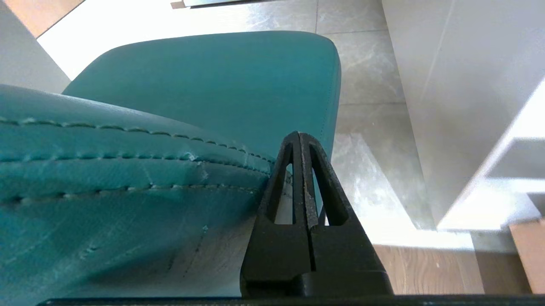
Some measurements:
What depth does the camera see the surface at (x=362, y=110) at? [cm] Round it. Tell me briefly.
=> Relative to the camera, the surface at (x=362, y=110) sits at a depth of 106 cm.
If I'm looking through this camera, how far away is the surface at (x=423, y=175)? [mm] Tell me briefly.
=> From the viewpoint of this photo, the surface at (x=423, y=175) is 792 mm away.
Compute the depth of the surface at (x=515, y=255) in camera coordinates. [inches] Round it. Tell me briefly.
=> Along the camera's viewing axis, the surface at (x=515, y=255) is 27 in out.
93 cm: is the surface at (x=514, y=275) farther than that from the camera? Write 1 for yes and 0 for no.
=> 0
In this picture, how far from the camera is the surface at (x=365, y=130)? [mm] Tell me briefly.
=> The camera sees the surface at (x=365, y=130) at a depth of 1002 mm.
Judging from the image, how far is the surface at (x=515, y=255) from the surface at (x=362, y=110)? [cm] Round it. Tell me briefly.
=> The Euclidean distance from the surface at (x=515, y=255) to the surface at (x=362, y=110) measures 63 cm.
